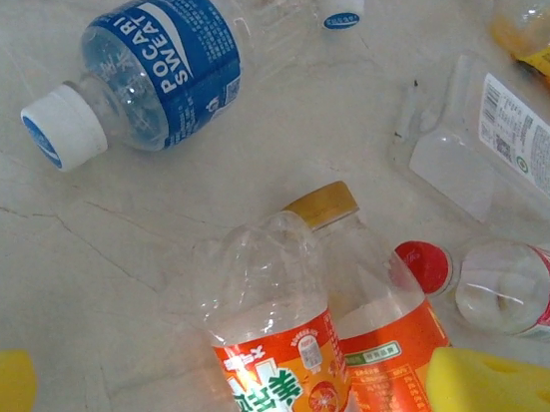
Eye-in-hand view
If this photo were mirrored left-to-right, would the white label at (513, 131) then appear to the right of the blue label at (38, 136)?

no

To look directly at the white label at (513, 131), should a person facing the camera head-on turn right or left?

left

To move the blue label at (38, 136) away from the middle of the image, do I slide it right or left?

left

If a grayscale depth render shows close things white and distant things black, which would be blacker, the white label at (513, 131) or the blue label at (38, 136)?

the white label

